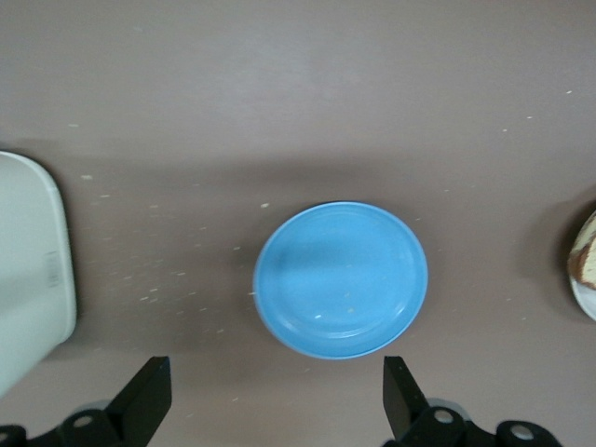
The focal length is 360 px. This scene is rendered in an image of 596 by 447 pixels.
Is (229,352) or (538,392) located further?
(538,392)

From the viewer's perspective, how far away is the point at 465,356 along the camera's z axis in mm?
480

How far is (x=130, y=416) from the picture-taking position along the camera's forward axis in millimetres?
117

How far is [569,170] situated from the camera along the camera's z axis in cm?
41.3

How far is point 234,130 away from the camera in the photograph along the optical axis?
15.23 inches

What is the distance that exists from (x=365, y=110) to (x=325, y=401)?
1.254ft

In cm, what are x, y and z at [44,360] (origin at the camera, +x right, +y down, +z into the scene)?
(-33.1, 17.2, 46.1)

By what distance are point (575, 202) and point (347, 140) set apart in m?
0.28

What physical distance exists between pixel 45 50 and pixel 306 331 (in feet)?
1.36

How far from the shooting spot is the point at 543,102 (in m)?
0.39

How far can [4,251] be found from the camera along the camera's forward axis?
1.032ft

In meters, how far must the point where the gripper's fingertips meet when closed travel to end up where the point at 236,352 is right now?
0.33

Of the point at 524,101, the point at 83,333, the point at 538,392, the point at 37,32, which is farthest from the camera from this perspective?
the point at 538,392

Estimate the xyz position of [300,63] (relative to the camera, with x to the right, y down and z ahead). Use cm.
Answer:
(-0.1, -16.9, 37.0)

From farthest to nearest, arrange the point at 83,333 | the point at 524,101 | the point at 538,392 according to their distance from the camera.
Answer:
the point at 538,392, the point at 83,333, the point at 524,101

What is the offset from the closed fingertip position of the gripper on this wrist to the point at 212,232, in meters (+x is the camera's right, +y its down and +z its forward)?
(-0.092, -0.057, 0.254)

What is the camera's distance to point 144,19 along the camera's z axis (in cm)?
35.3

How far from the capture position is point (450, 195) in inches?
16.37

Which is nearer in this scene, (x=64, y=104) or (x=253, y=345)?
(x=64, y=104)

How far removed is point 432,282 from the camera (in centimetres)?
44.8

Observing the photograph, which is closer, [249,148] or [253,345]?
[249,148]

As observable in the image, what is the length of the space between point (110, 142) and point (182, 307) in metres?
0.21

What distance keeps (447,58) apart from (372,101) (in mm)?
89

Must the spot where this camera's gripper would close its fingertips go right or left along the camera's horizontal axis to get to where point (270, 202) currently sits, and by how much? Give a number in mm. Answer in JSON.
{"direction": "left", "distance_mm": 24}

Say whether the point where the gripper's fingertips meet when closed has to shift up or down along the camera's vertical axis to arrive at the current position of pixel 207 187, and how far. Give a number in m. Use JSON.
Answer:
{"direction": "up", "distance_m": 0.107}

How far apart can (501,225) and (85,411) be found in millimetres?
447

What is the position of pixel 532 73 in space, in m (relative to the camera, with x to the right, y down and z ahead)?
(0.246, -0.164, 0.381)
